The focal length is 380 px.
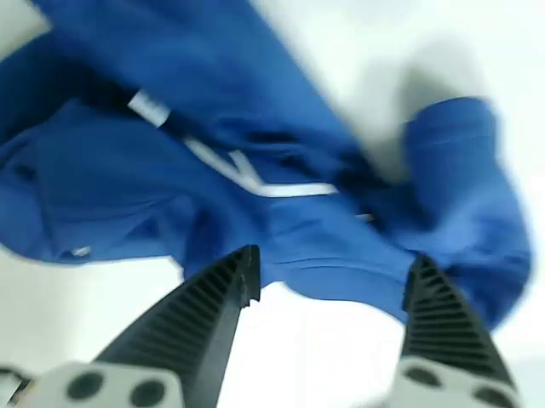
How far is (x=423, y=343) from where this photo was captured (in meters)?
0.087

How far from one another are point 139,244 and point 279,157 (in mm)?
78

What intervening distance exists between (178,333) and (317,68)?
140 mm

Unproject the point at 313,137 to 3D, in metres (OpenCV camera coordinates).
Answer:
(0.015, -0.031, 0.177)

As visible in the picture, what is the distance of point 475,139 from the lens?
0.150 meters

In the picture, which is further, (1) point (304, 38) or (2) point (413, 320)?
(1) point (304, 38)

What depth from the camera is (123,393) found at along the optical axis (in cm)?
7.0

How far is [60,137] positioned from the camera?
14.7cm

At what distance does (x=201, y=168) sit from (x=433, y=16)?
0.425ft

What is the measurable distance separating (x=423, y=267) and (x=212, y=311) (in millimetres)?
67

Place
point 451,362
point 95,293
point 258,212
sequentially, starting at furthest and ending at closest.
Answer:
point 95,293 > point 258,212 > point 451,362

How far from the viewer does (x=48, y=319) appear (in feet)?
0.746

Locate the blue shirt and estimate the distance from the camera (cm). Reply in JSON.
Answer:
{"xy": [256, 153], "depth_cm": 17.4}

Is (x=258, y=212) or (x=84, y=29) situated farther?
(x=258, y=212)

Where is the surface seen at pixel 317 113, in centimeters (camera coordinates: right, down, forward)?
(1.6, -4.1, 17.1)

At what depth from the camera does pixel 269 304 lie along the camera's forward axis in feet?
0.758

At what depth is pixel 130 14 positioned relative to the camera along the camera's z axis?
13.8 centimetres

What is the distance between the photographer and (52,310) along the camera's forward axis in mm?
225
